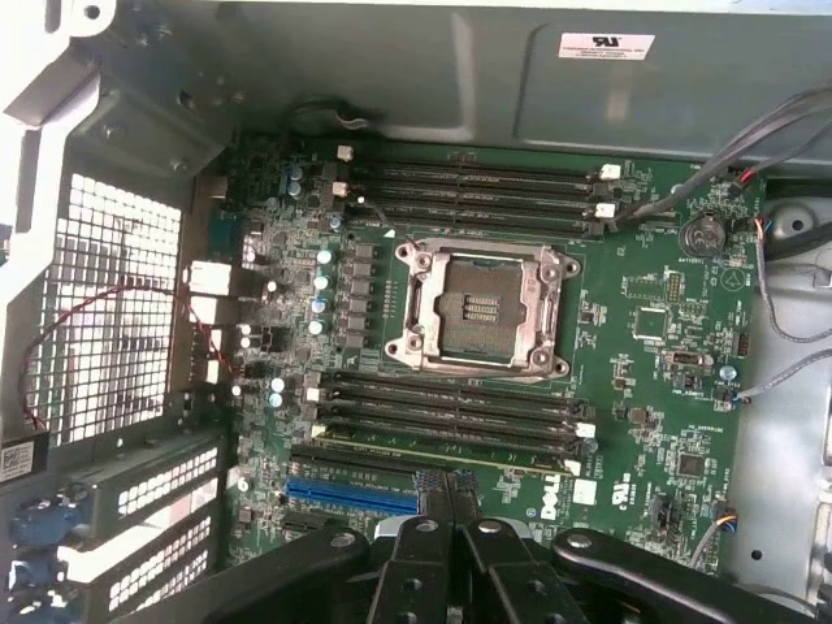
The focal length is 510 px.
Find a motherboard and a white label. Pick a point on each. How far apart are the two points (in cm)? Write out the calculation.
Motherboard: at (446, 312), depth: about 29.0 cm
White label: at (576, 44), depth: about 17.9 cm
Offset across the image: about 10.1 cm
Depth offset = 29.0 - 17.9 = 11.1 cm
Distance = sqrt(offset across the image^2 + depth offset^2) = sqrt(10.1^2 + 11.1^2) = 15.0 cm
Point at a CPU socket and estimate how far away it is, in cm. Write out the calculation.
Pixel: (484, 299)
Opposite edges: (407, 300), (557, 316)
Size in the image = sqrt((557 - 407)^2 + (316 - 300)^2) = 151 px
Real size: about 8.3 cm
Depth = focal length * real size / size in the image = 510 * 8.3 / 151 = 28.0 cm
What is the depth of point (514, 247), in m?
0.286
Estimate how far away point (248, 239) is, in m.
0.309
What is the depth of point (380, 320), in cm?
29.8
